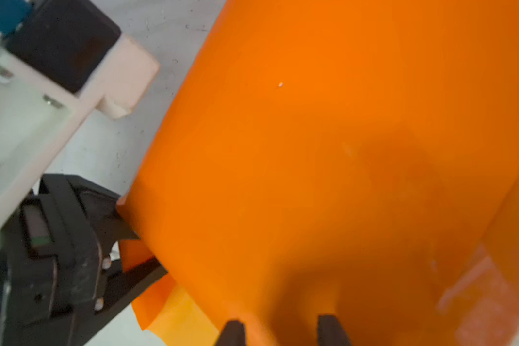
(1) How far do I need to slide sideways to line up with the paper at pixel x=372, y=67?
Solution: right by 3.2 centimetres
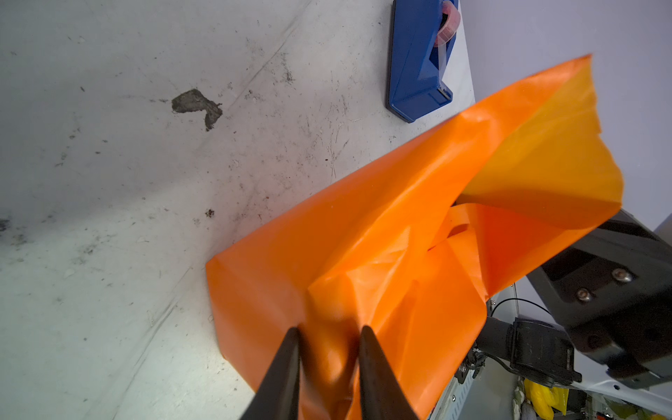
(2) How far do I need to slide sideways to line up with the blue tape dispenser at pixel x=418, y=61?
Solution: right by 11.2 centimetres
